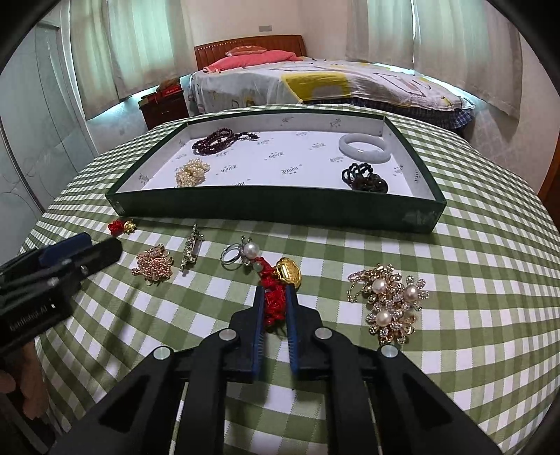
Where along the depth axis is the spot at pixel (331, 310), counting from the camera? Use centimeters. Return JSON. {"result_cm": 11.9}
What's the distance from my viewpoint to the spot at pixel (133, 323)? Use centimeters. Return JSON. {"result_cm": 12.2}
Which lies at a shorter distance from the camera: the spot at pixel (443, 314) or the spot at pixel (109, 209)? Return JSON. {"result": "spot at pixel (443, 314)"}
How much distance separates the camera from the spot at pixel (392, 200)? Use centimeters. Return JSON. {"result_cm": 13.1}
Is the spot at pixel (117, 304) out past 25 cm from the camera? Return JSON. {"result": false}
